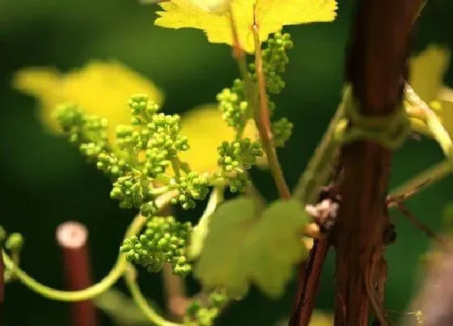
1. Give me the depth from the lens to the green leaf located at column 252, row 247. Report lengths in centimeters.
30.3 centimeters
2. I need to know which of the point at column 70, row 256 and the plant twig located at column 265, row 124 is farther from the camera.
The point at column 70, row 256
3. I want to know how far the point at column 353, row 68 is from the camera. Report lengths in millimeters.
295 millimeters
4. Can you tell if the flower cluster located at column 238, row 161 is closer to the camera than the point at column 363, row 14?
No
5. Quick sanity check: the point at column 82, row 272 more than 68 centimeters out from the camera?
No
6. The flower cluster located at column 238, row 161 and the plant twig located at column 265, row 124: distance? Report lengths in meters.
0.013 meters
